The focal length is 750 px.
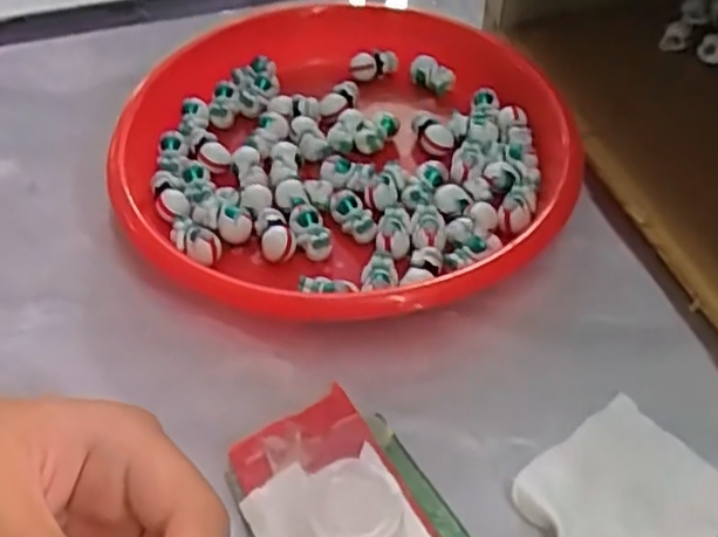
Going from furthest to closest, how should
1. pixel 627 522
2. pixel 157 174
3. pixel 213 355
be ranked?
pixel 157 174, pixel 213 355, pixel 627 522

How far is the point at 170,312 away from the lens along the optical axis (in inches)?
11.71

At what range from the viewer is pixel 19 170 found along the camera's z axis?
36.0 centimetres

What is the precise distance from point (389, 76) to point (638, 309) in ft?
0.56

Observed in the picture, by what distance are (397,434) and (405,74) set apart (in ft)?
0.66

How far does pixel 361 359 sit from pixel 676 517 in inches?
4.67

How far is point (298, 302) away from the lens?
0.27 m

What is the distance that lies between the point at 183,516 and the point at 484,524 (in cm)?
10.4

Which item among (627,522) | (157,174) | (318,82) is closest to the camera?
(627,522)

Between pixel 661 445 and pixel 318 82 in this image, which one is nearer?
pixel 661 445

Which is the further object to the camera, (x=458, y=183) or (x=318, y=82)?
(x=318, y=82)

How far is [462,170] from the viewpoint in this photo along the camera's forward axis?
0.33 metres

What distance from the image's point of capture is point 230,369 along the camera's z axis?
0.28m

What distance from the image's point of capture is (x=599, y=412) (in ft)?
0.87

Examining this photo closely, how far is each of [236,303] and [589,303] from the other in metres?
0.14

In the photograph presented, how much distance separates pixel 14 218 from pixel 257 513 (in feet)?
0.61

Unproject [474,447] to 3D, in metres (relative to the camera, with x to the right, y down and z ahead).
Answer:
(0.040, 0.062, 0.259)

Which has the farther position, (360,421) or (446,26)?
(446,26)

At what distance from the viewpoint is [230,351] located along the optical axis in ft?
0.93

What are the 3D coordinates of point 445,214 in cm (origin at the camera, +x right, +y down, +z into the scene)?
(3.6, -2.2, 31.1)

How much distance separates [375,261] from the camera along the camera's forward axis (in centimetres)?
29.1

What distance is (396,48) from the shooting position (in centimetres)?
38.1

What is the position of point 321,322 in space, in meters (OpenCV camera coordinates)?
(-0.014, 0.020, 0.273)
